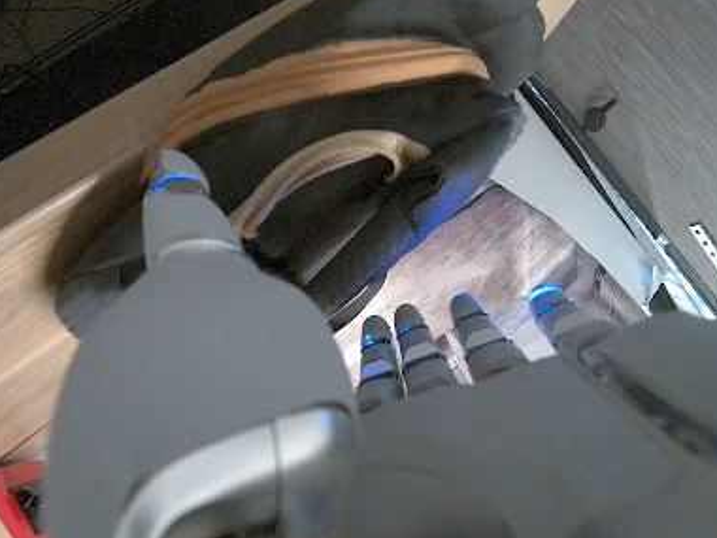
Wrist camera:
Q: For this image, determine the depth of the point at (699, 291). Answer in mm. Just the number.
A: 1892
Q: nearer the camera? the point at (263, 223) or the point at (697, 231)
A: point at (263, 223)
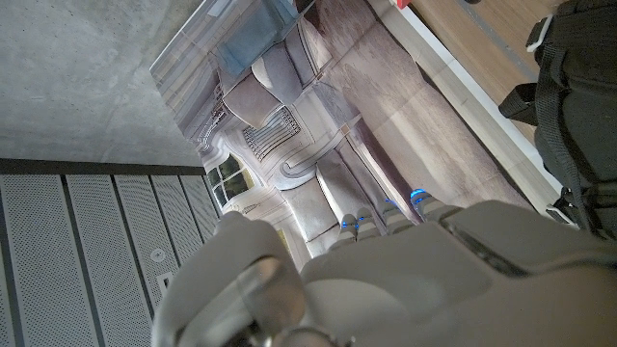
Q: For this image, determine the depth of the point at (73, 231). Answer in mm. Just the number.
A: 1040
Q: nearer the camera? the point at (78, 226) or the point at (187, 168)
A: point at (78, 226)
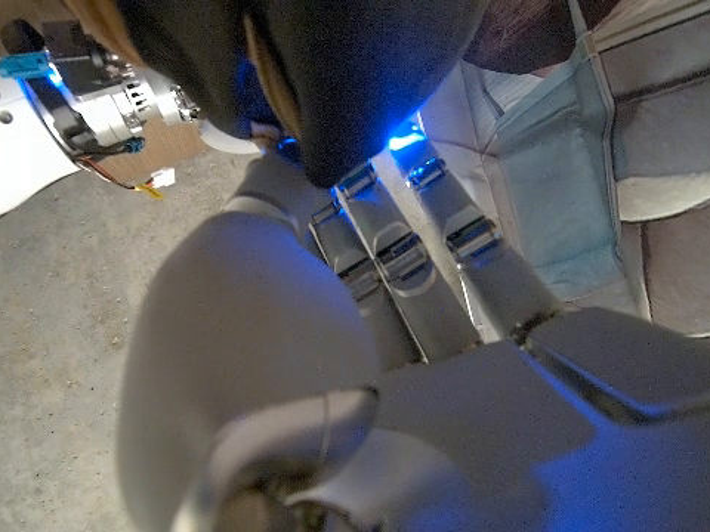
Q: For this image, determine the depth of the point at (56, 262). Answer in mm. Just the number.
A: 577
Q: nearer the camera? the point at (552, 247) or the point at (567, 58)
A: point at (567, 58)
